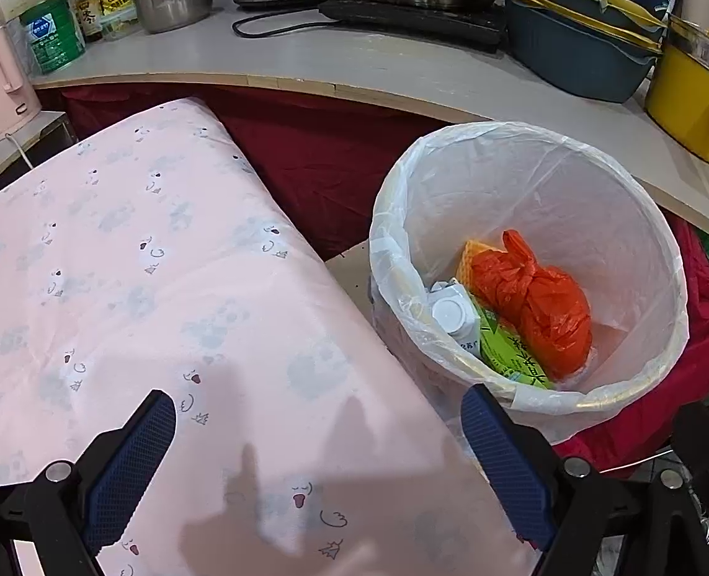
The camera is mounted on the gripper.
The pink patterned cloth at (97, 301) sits 0.228 m from the camera.
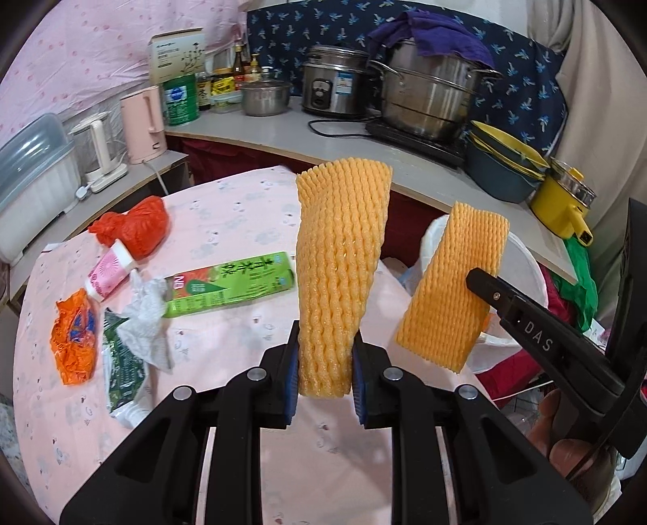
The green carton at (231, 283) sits 0.272 m from the camera.
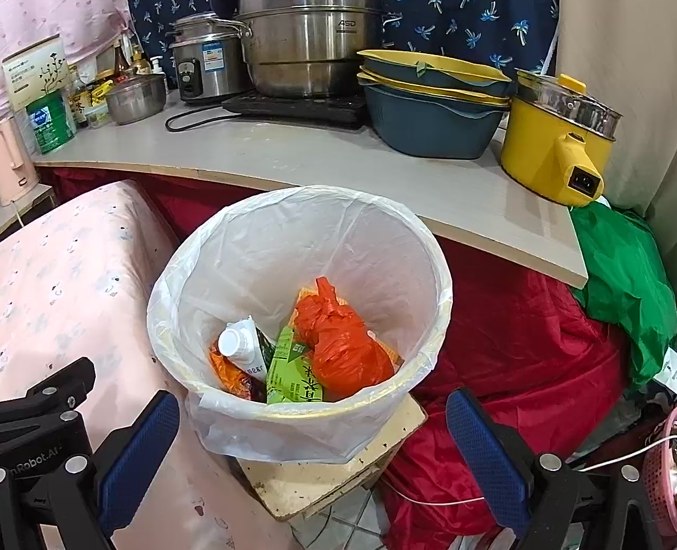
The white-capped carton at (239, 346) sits 0.291 m from the camera.
